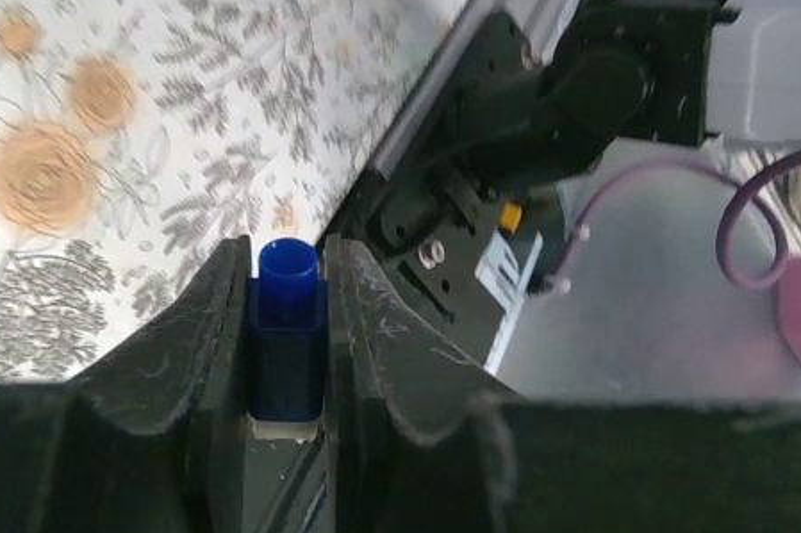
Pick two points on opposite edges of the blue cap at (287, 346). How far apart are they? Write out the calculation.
Actual size: about 2.9 cm
Edge pixels: (287, 237), (287, 425)
Size in the image = 425 - 237 = 188 px
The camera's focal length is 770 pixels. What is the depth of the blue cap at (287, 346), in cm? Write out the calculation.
Distance = focal length * actual size / size in the image = 770 * 2.9 / 188 = 11.9 cm
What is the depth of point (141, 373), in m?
0.082
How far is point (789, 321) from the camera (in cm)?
68.2
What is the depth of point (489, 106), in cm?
40.3
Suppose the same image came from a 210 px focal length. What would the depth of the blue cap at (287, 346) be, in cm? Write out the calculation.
Distance = focal length * actual size / size in the image = 210 * 2.9 / 188 = 3.2 cm
